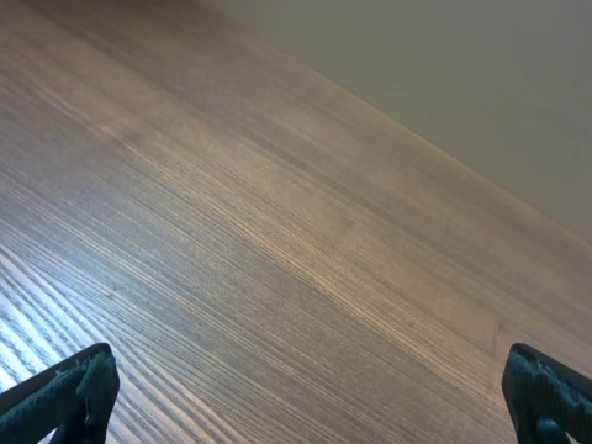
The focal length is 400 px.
From the lens, the spot at (426, 371) is about 29.3 centimetres away.
The 3D distance between the spot at (289, 241) and the spot at (98, 382) comes to 25.3 centimetres.
Seen from the camera, the spot at (419, 26) lies at a depth of 51.8 centimetres.
The estimated distance from the spot at (581, 94) to the spot at (419, 26) is 21.7 centimetres.
Taking depth into account, the spot at (426, 371) and the spot at (206, 172) are 24.6 centimetres apart.
The depth of the spot at (289, 241) is 33.9 centimetres.
In the comparison between the spot at (98, 382) and the spot at (564, 259), the closer to the camera is the spot at (98, 382).
The z-distance from the camera to the spot at (206, 172) is 36.3 centimetres.
